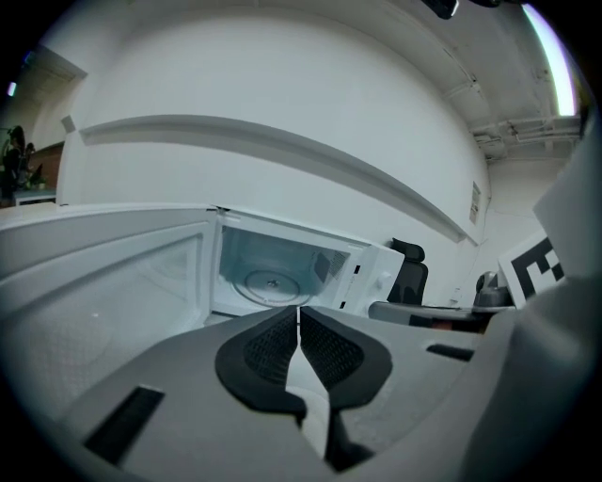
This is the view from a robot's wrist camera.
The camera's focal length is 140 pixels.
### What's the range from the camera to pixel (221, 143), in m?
0.765 m

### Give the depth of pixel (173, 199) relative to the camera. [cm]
78.0 cm

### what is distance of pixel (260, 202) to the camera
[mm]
901 mm

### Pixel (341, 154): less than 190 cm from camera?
yes

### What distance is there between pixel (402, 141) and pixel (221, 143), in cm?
130.1 cm

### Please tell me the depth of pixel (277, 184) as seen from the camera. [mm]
896 mm

